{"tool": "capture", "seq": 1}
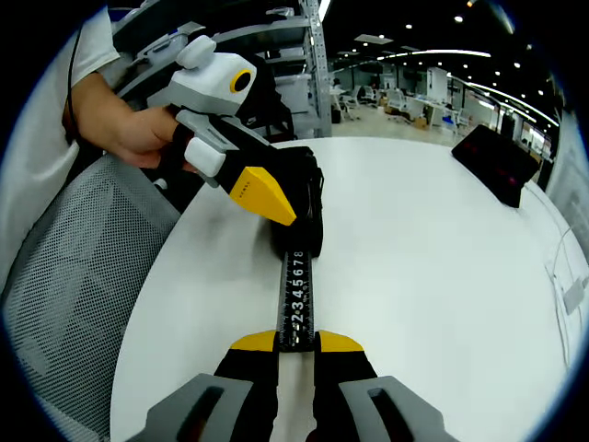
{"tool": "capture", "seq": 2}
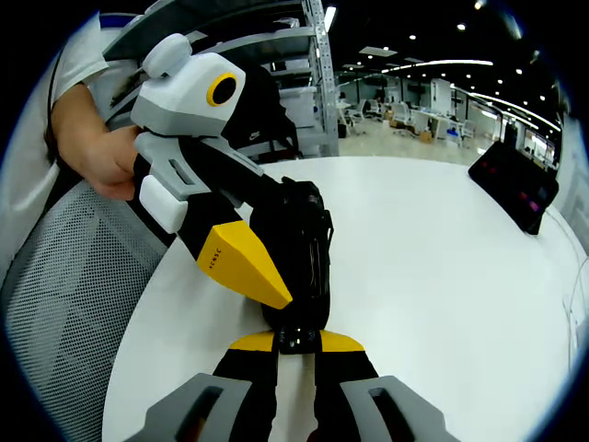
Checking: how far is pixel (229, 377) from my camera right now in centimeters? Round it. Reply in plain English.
I'd estimate 6 centimeters.
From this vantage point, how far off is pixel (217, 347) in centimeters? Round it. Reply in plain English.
Roughly 13 centimeters from the viewpoint.
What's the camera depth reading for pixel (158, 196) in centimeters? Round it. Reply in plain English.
The camera is 8 centimeters from pixel (158, 196).
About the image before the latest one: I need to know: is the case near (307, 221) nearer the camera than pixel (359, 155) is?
yes
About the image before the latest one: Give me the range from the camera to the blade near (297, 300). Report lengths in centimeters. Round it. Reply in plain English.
That's 13 centimeters.
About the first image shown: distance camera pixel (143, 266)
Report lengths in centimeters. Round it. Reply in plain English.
About 21 centimeters.
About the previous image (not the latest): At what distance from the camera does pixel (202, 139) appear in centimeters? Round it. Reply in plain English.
About 12 centimeters from the camera.
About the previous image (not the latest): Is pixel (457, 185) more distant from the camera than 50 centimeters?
no
